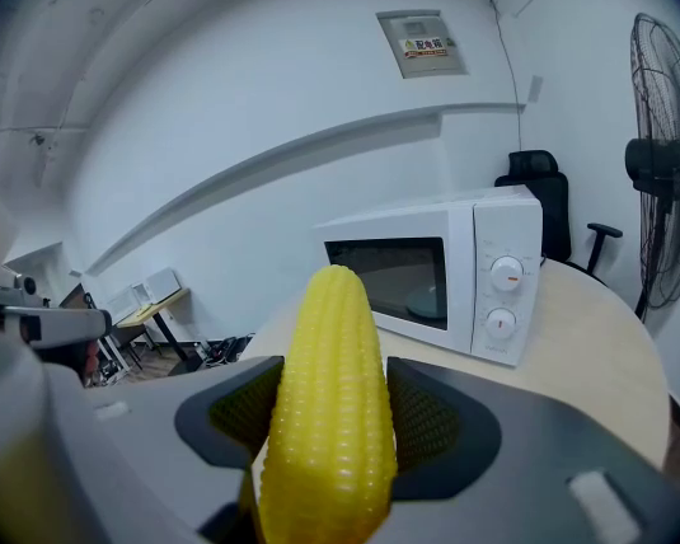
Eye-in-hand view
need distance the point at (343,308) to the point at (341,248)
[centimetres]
about 31.9 cm
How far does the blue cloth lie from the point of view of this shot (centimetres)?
not in frame
